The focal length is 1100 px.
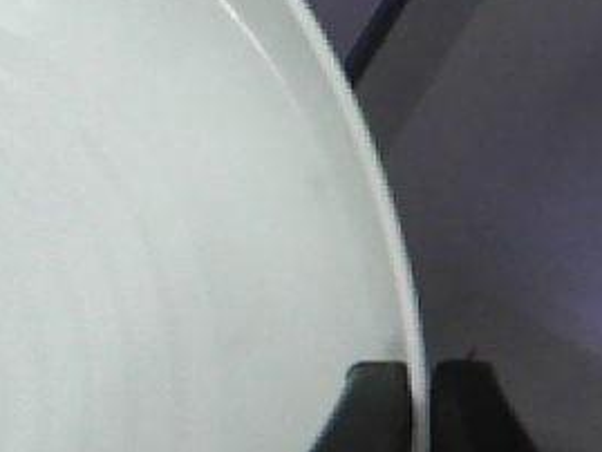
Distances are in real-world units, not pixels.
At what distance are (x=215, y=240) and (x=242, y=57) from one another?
1.04 inches

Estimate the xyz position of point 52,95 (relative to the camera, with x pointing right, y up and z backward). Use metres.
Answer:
(-0.037, 0.020, -0.171)

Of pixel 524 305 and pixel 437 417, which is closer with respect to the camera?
pixel 437 417

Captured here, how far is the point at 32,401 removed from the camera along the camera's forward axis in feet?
0.542

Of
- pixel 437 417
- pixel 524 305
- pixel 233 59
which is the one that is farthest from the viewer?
pixel 524 305

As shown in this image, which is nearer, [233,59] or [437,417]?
[437,417]

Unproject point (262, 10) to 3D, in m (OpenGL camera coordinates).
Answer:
(-0.005, 0.030, -0.153)

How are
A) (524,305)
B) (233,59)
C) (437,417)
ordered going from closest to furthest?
(437,417) < (233,59) < (524,305)

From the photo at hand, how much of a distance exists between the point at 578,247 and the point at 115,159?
1011 mm

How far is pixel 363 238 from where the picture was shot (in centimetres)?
14.6

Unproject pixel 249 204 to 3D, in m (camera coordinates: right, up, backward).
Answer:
(-0.007, 0.003, -0.155)

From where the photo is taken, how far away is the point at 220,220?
15.7 centimetres

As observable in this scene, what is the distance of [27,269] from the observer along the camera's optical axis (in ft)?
0.551

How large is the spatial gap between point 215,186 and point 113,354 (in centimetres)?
2.8

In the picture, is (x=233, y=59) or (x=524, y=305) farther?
(x=524, y=305)

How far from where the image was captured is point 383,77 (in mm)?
1268

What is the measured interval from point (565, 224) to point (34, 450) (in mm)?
1022

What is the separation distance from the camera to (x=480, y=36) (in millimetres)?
1231

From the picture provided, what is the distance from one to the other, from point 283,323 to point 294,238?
1.2cm

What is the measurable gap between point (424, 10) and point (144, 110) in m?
1.145

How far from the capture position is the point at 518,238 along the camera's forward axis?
45.48 inches

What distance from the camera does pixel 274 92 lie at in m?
0.155

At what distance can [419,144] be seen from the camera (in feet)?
4.035
